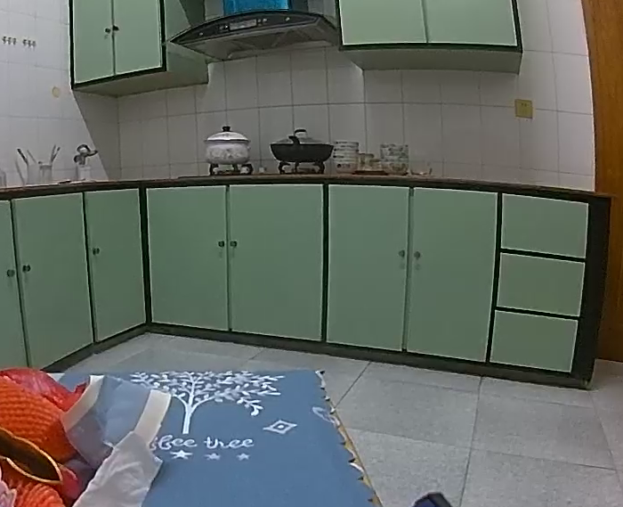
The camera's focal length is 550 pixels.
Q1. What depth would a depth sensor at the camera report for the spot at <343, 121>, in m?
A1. about 2.86 m

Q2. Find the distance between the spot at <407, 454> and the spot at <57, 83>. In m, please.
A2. about 2.61 m

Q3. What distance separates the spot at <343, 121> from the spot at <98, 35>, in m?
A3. about 1.43 m

